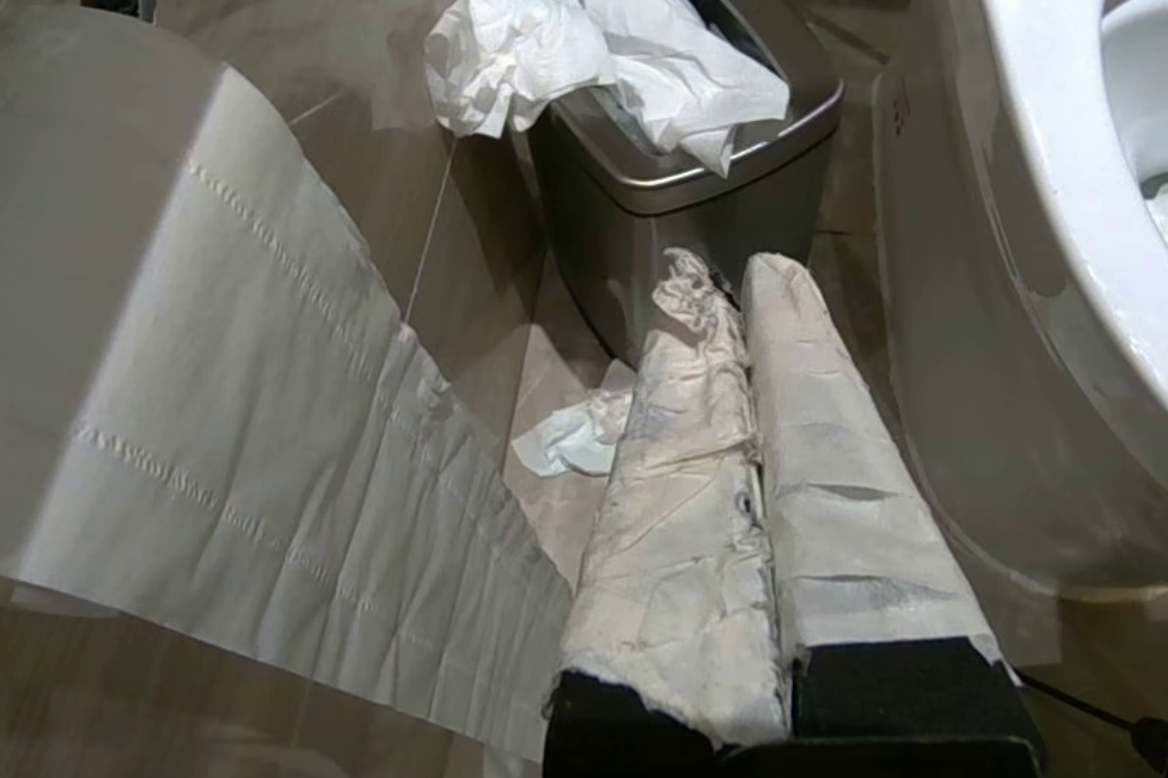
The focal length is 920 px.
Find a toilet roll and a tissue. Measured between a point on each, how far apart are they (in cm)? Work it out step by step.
Toilet roll: at (107, 403), depth: about 13.7 cm
Tissue: at (695, 90), depth: about 54.4 cm
Difference across the image: about 19.2 cm
Depth difference = 54.4 - 13.7 = 40.7 cm
Straight-line distance = sqrt(difference across the image^2 + depth difference^2) = sqrt(19.2^2 + 40.7^2) = 45.0 cm
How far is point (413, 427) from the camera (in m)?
0.260
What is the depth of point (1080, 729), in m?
0.627
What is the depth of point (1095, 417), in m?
0.414
